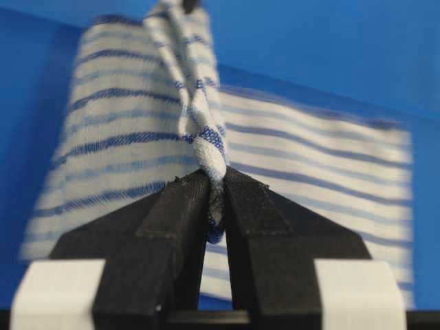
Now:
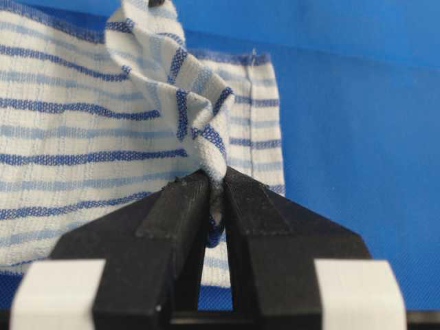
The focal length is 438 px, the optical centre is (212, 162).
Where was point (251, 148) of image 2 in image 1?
[373, 202]
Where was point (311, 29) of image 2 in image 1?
[424, 99]
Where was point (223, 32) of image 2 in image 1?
[348, 95]
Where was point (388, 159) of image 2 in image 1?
out of view
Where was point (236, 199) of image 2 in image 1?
on the gripper
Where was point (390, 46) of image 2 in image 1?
out of view
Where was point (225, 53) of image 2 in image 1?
[350, 114]
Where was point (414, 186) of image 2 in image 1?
out of view
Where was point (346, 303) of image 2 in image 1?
on the gripper
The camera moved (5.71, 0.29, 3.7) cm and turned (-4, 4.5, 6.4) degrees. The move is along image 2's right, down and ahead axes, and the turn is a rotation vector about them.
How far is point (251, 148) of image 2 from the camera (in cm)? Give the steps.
In image 1: (373, 202)
Lens distortion: small
Without the rotation = (373, 202) rotated by (4, -4.5, -6.4) degrees = (336, 155)
Parallax in x = 336 − 251 = 85 px
Pixels from centre = 336 − 212 = 124 px
Depth = (focal length × move right − pixels from centre × move ahead) ÷ parallax = (438 × 5.71 − 124 × 3.7) ÷ 85 = (2500.98 − 458.8) ÷ 85 = 2042.18 ÷ 85 = 24.0 cm
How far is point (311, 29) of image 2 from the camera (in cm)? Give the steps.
In image 1: (424, 99)
Lens distortion: small
Without the rotation = (424, 99) rotated by (4, -4.5, -6.4) degrees = (376, 49)
Parallax in x = 376 − 311 = 65 px
Pixels from centre = 376 − 212 = 164 px
Depth = (focal length × move right − pixels from centre × move ahead) ÷ parallax = (438 × 5.71 − 164 × 3.7) ÷ 65 = (2500.98 − 606.8) ÷ 65 = 1894.18 ÷ 65 = 29.1 cm
